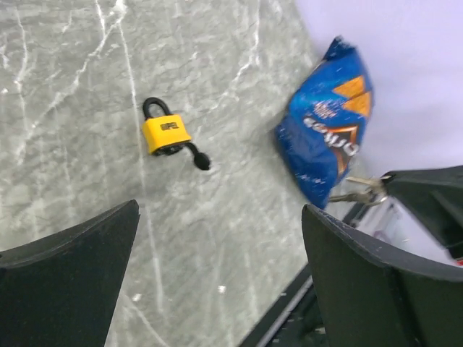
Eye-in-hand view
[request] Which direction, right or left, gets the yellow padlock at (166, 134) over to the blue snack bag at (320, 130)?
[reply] Right.
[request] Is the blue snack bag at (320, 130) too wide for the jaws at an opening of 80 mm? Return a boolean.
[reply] True
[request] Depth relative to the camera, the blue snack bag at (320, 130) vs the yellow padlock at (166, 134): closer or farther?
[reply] Farther.
